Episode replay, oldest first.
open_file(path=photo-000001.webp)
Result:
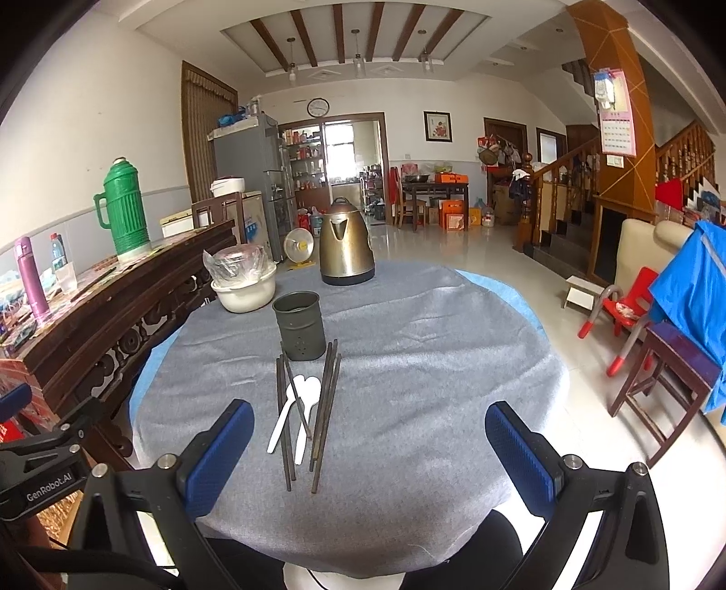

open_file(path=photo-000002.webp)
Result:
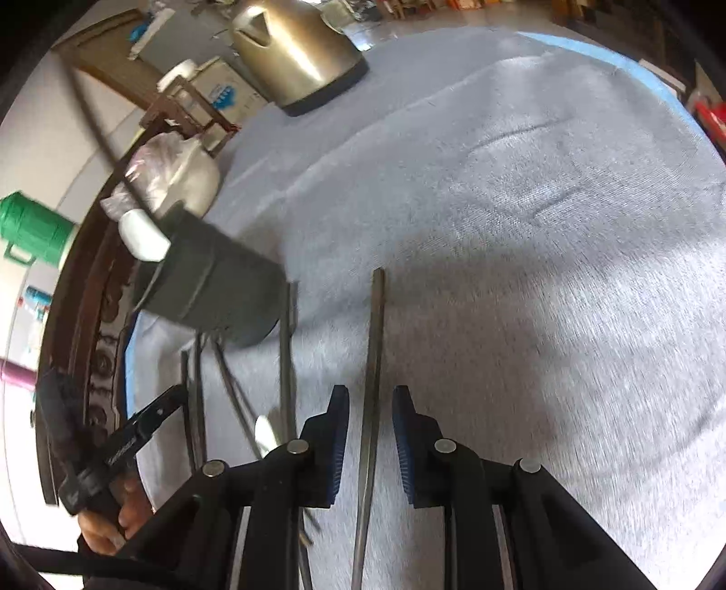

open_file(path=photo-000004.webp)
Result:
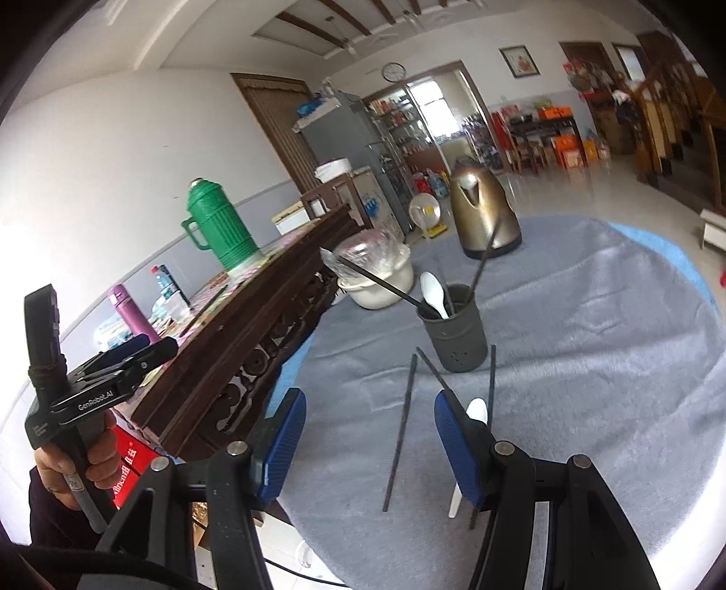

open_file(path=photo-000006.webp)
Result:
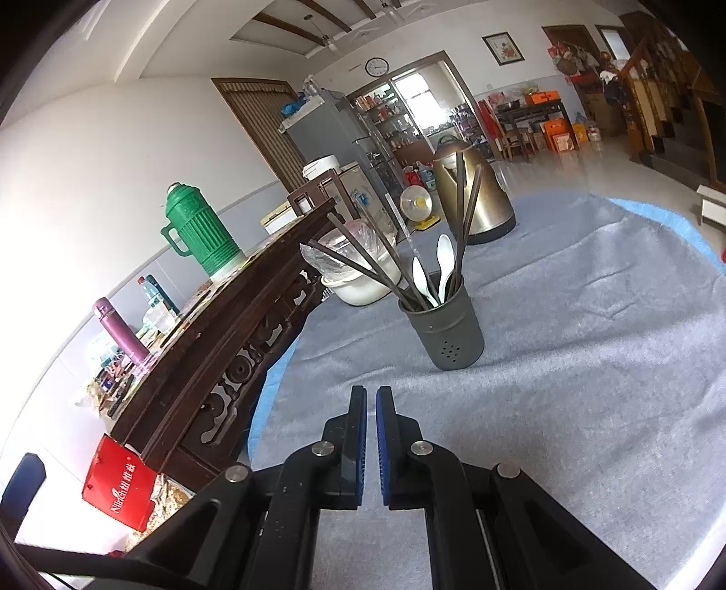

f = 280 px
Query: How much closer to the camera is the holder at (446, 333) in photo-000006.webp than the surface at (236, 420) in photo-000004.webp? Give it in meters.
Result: 0.20
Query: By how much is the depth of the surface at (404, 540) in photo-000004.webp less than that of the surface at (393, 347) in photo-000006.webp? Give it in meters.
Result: 0.21
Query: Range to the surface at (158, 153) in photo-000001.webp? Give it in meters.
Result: 1.45
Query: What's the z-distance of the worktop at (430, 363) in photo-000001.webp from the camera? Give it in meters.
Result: 0.38
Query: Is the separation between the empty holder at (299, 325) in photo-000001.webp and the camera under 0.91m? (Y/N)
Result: Y.
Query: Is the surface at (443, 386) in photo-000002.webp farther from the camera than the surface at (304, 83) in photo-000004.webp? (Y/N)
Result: N.
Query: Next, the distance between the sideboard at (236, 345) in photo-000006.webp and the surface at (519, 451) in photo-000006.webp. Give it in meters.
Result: 0.51
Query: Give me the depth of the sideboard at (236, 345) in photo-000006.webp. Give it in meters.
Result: 0.52
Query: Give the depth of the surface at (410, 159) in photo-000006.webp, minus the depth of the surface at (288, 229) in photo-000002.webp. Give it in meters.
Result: 3.67
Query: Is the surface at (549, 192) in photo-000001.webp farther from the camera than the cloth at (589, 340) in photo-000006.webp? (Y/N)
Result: Y.
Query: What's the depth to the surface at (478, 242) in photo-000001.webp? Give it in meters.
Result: 2.59
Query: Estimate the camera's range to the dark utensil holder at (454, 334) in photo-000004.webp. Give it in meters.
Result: 0.33
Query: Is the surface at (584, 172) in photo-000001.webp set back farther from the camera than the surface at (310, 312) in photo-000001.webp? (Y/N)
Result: Y.
